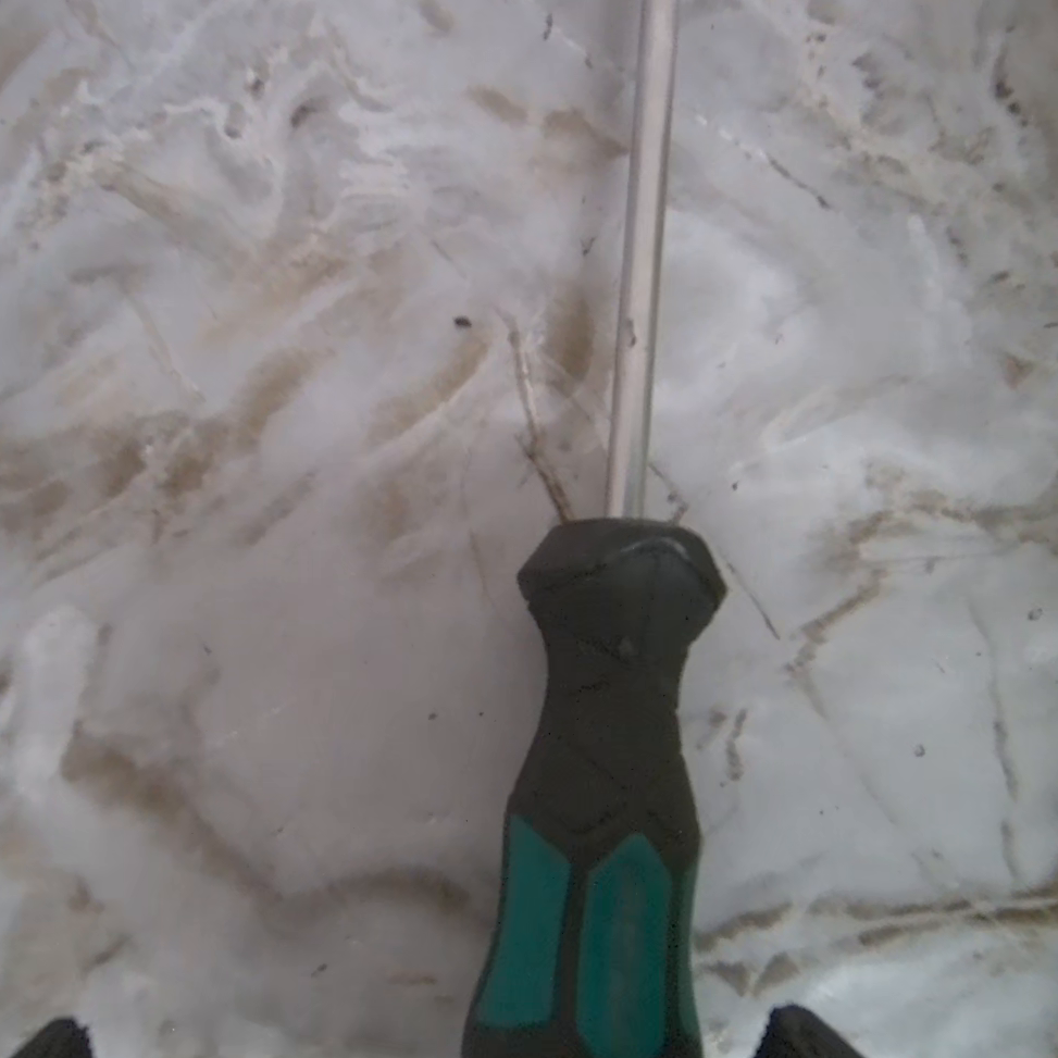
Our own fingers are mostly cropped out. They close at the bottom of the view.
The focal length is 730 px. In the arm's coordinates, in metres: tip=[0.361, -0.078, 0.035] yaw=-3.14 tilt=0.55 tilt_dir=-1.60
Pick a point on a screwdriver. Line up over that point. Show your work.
Screwdriver: pixel (579, 1053)
Where the gripper would land: (425, 968)
Error right in the image ≈ 0.018 m
Error up in the image ≈ 0.000 m
Image right, in the arm's axes = (cos(yaw), sin(yaw)) = (cos(-3.14), sin(-3.14)) = (-1.000, -0.002)
Image up, in the arm's axes = (-sin(yaw), cos(yaw)) = (0.002, -1.000)
Move = error right × image right + error up × image up = 0.018 × (-1.000, -0.002) + 0.000 × (0.002, -1.000) = (-0.018, 0.000) m
Target = tip + move = (0.361, -0.078) + (-0.018, 0.000) = (0.343, -0.078) m
Length of the move = √((-0.018)² + 0.000²) = 0.018 m
Already lined up (within 0.02 m)? 0.018 < 0.02, so yes
